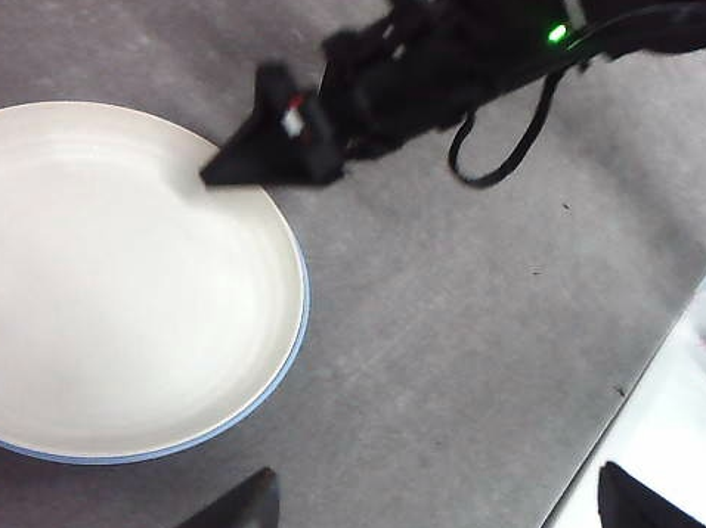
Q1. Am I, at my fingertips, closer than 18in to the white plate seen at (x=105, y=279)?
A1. Yes.

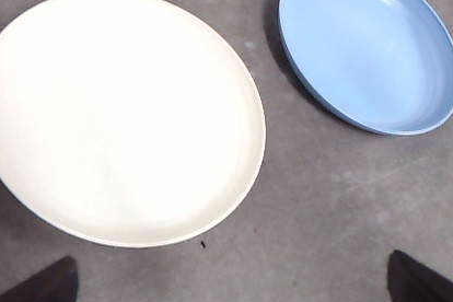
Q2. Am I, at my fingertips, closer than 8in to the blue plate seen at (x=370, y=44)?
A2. No.

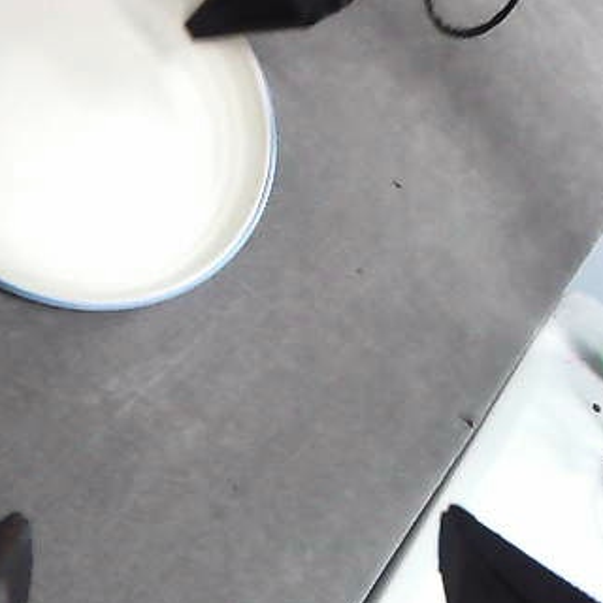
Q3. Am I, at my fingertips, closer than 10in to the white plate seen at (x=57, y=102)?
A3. No.

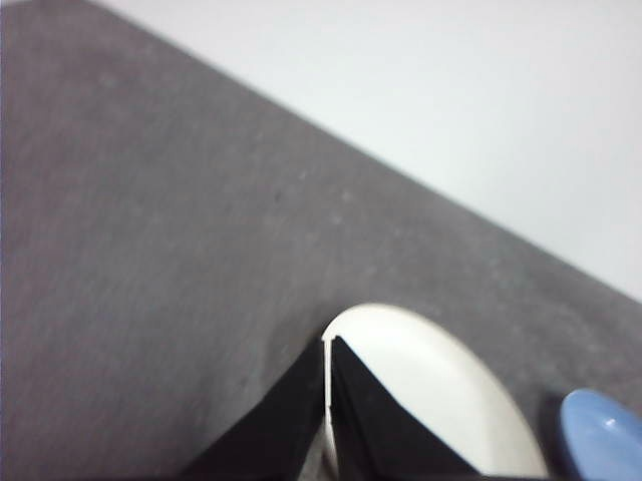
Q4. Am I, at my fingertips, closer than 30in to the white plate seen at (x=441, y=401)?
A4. Yes.

